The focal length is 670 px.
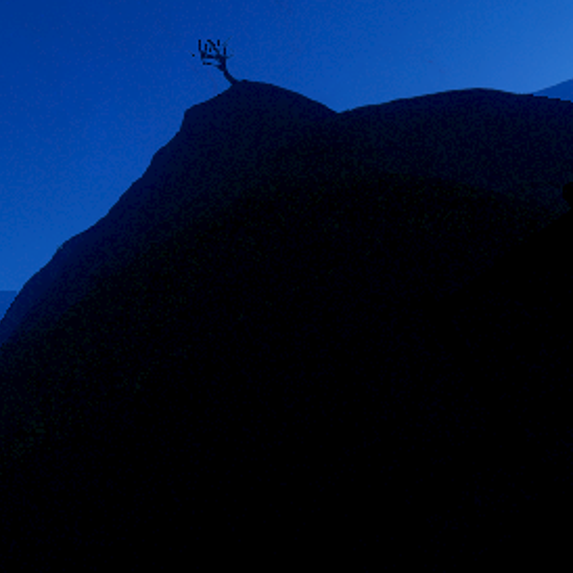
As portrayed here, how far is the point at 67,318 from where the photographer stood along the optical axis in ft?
58.0

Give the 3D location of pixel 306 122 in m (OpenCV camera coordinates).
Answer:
(1.04, -8.78, 34.64)

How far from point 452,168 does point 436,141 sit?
2.46 m

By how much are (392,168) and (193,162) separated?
698 inches

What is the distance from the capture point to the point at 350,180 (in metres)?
15.1

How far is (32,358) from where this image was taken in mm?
18715

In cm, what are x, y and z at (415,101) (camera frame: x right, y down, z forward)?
(628, -915, 3217)

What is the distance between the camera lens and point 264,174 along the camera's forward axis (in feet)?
77.8

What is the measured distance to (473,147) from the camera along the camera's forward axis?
2994 cm

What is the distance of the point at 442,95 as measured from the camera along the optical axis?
32.3 metres

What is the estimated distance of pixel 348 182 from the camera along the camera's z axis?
15059 millimetres

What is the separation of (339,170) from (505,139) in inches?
512

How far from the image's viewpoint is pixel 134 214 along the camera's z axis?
130 feet

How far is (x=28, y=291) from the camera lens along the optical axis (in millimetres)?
51060

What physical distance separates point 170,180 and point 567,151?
20638mm

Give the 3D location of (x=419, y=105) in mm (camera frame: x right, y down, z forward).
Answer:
(6410, -8851, 31865)
